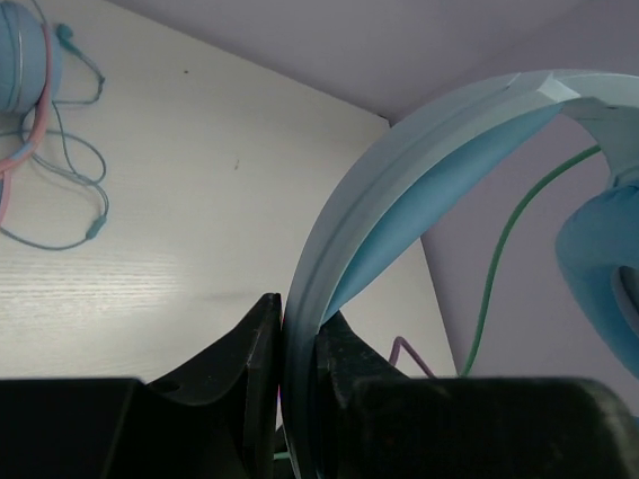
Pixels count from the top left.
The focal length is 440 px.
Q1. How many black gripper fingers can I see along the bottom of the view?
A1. There are two black gripper fingers.

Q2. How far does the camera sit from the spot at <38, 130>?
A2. Approx. 377 millimeters.

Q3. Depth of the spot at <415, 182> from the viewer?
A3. Approx. 117 millimeters.

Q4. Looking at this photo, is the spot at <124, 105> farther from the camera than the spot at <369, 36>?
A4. No.

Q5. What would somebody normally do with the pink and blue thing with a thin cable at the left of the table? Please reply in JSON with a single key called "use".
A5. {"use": "listening to music or other audio"}

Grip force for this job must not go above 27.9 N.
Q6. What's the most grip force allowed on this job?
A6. The grip force is limited to 27.9 N.

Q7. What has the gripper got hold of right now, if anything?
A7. The band of light-blue headphones

